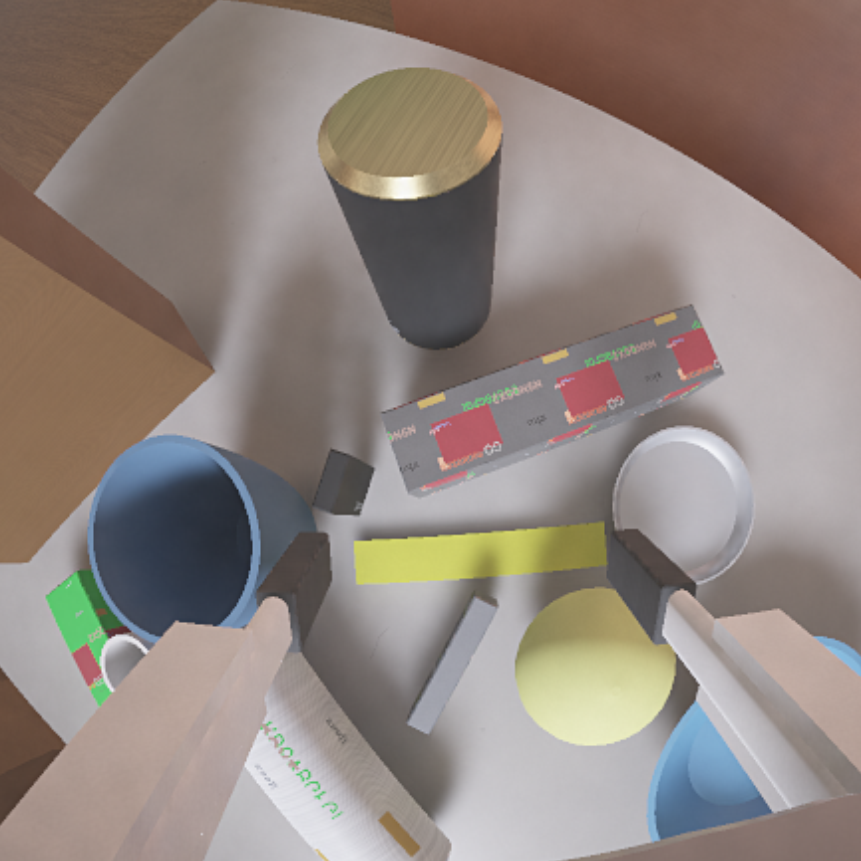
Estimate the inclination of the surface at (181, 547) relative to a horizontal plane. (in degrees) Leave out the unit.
83

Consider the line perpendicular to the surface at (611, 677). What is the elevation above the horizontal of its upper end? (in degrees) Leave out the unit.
81

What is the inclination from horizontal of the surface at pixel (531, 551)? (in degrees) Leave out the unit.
0

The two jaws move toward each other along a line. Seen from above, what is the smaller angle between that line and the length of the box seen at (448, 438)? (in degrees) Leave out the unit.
20

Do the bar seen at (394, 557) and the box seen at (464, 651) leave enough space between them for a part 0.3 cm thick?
yep

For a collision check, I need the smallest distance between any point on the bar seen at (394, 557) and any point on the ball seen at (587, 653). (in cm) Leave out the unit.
1.5

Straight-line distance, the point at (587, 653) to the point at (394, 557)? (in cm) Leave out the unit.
10.0

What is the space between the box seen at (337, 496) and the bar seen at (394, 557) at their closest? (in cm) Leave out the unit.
1.2

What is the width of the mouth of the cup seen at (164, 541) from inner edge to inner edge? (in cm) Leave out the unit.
6.4

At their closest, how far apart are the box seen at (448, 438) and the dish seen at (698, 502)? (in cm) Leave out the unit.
1.1

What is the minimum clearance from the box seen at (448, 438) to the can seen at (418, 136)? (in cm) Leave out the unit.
2.8

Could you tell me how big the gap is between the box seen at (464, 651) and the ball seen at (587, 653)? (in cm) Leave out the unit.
1.5

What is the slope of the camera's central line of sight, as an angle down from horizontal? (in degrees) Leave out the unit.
79

